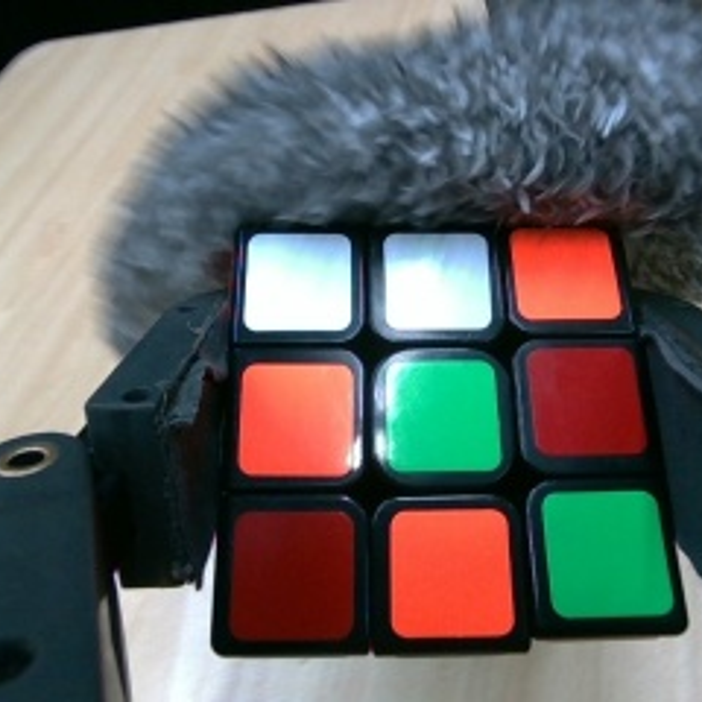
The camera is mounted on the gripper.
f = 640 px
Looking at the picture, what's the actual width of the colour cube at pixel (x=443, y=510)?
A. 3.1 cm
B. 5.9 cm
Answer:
B. 5.9 cm
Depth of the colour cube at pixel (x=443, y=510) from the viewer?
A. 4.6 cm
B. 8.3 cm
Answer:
B. 8.3 cm
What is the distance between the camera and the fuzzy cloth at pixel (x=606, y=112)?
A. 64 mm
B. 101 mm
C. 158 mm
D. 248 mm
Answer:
B. 101 mm
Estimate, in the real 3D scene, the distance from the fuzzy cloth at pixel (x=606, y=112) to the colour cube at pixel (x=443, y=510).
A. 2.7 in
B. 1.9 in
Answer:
A. 2.7 in
